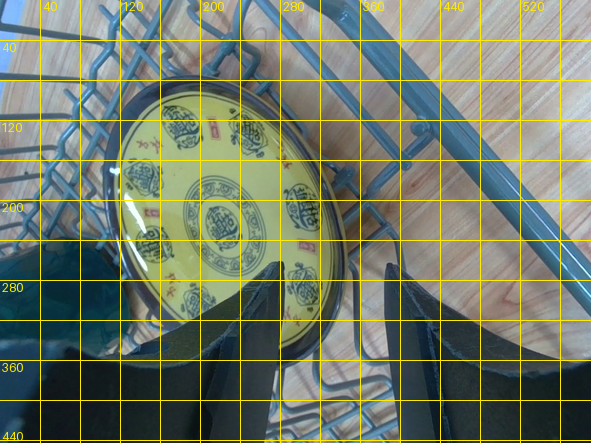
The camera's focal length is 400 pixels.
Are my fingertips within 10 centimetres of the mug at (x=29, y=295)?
No
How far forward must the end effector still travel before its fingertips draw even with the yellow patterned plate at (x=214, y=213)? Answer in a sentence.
The remaining forward travel before the fingers are even with the yellow patterned plate at (x=214, y=213) is 5.8 centimetres.
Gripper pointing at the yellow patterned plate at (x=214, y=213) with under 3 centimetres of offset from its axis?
No
